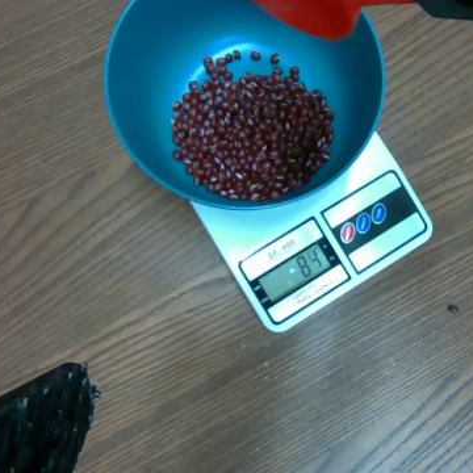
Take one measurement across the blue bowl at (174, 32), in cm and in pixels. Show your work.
Actual size ≈ 16.4 cm
Edge pixels: (108, 104), (381, 104)
Apparent size = 381 - 108 = 273 px
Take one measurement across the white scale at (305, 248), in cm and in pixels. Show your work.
Actual size ≈ 15.1 cm
Edge pixels: (233, 271), (401, 171)
Apparent size = √((401 - 233)² + (271 - 171)²) = 196 px
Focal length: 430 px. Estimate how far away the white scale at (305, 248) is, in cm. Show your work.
Depth = focal length × actual size / apparent size = 430 × 15.1 / 196 = 33.1 cm
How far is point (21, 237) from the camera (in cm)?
33.2
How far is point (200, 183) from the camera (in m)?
0.295
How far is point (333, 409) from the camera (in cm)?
32.5
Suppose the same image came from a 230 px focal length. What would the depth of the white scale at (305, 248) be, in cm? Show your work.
Depth = focal length × actual size / apparent size = 230 × 15.1 / 196 = 17.7 cm
